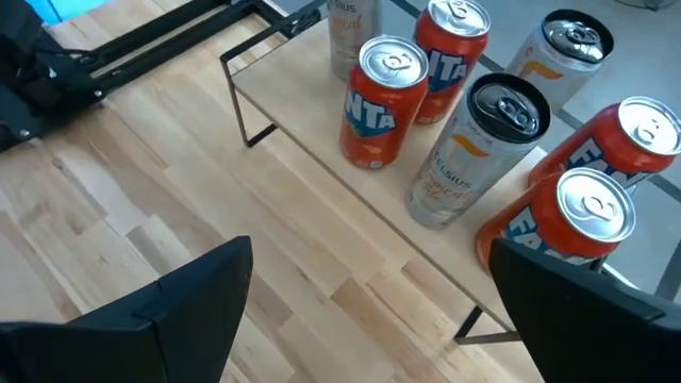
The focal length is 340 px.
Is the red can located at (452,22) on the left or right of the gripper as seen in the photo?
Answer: Right
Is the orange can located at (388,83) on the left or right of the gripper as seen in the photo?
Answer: Right
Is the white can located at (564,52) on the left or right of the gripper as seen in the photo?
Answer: Right
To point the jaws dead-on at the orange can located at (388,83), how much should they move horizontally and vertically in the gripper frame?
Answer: 2.0cm to the right; 4.1cm up
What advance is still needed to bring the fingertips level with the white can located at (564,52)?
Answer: 16.7cm
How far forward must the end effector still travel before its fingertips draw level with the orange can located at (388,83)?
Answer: 17.4cm
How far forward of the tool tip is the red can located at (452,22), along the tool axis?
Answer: 22.7cm
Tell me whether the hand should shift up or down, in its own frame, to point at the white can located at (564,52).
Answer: Up
